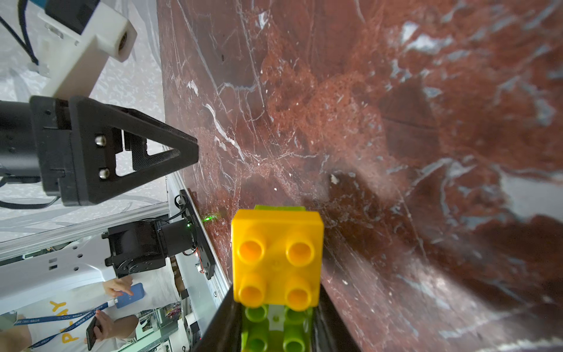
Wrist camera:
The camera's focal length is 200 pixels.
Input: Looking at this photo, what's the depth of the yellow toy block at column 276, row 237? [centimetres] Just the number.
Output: 7.4
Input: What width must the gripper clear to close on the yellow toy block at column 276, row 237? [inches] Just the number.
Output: 1.3
